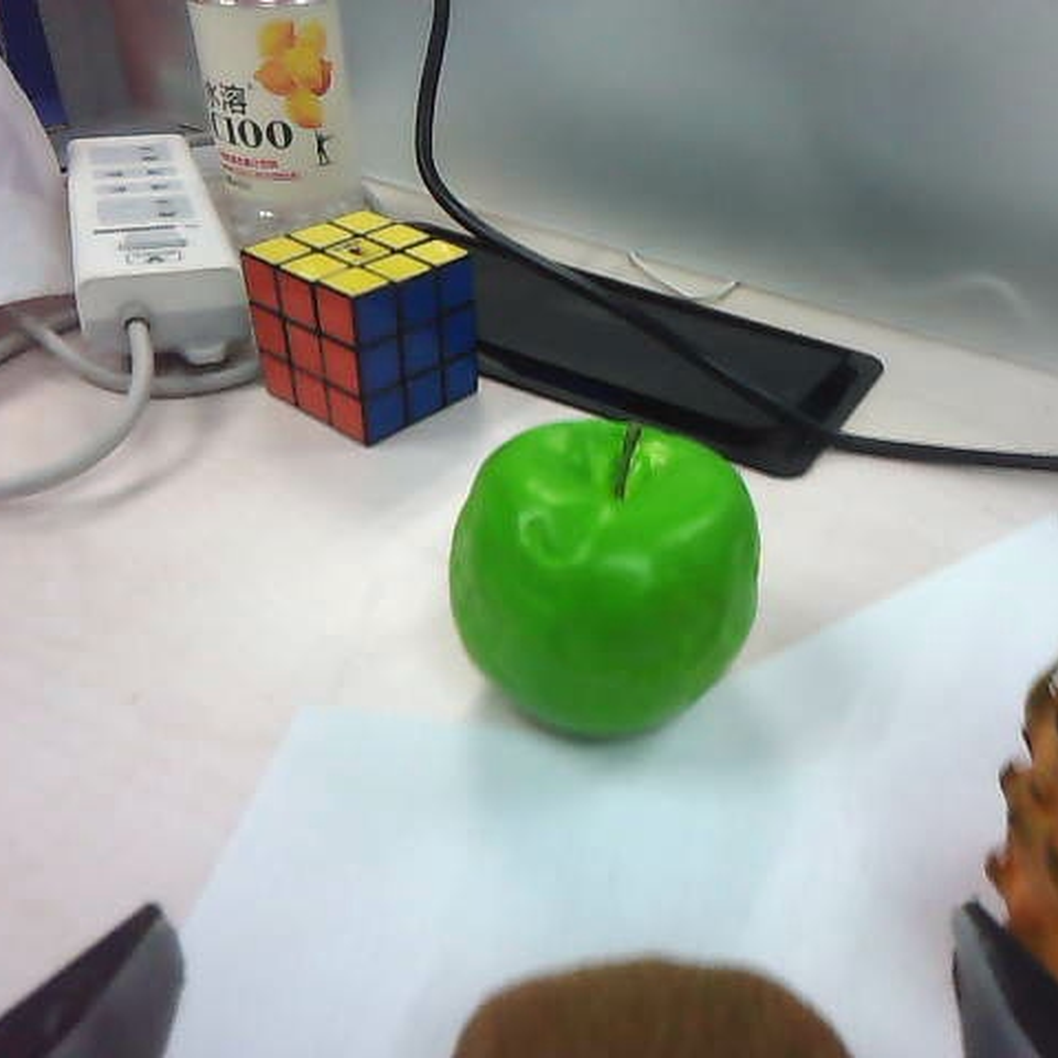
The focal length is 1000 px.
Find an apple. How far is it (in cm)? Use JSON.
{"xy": [607, 541], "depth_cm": 22.1}
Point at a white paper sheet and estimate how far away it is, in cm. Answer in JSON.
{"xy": [799, 832], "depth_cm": 24.2}
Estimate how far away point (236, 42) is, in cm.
43.0
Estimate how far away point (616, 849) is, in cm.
23.4
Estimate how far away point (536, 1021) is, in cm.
19.4
